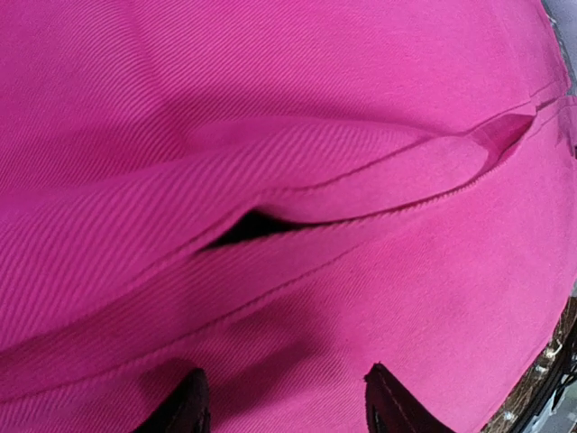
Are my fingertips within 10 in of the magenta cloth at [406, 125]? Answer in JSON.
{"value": true}

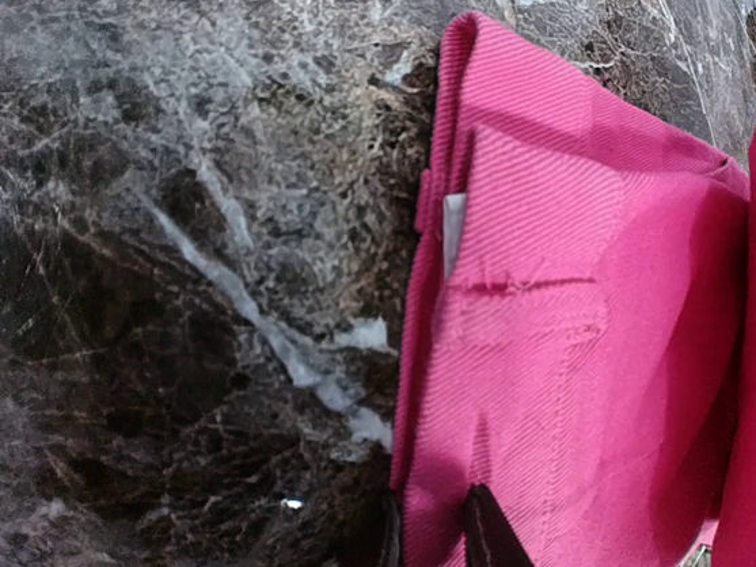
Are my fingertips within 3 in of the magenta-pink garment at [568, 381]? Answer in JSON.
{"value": true}

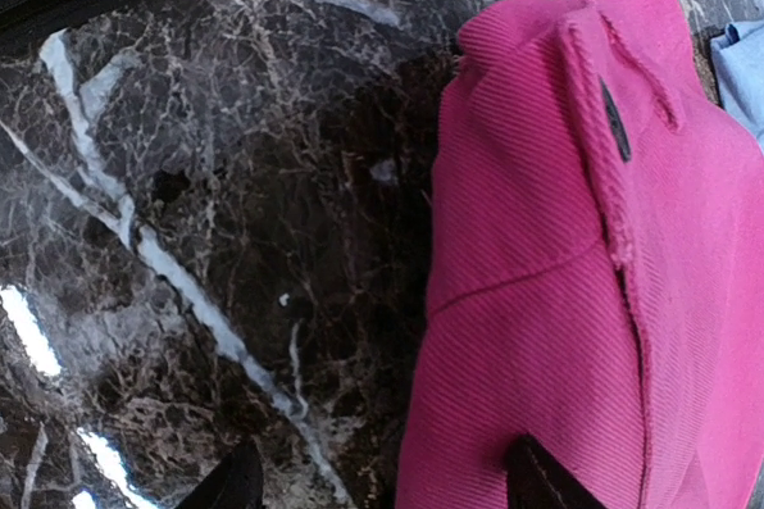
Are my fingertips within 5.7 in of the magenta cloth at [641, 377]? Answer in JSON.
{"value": true}

